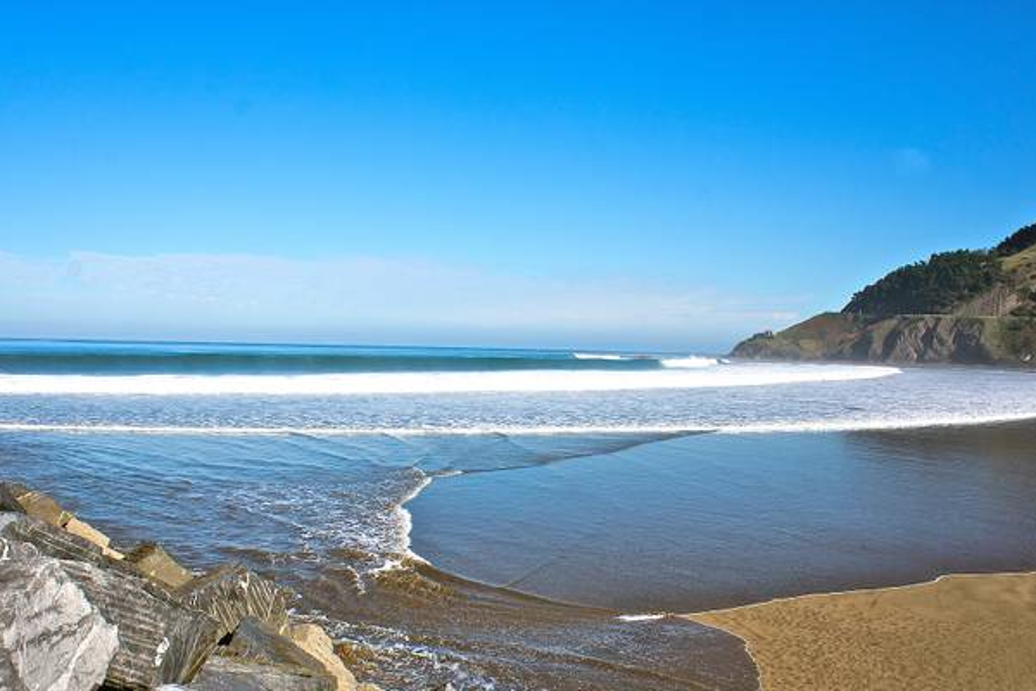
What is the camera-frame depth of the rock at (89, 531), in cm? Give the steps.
Edges: (65, 521), (110, 545)
Real size across the view ≈ 40.0 cm
Size in the image = sqrt((110 - 65)^2 + (545 - 521)^2) = 51 px
Focal length ≈ 750 px
Depth = focal length * real size / size in the image = 750 * 40.0 / 51 = 588.2 cm
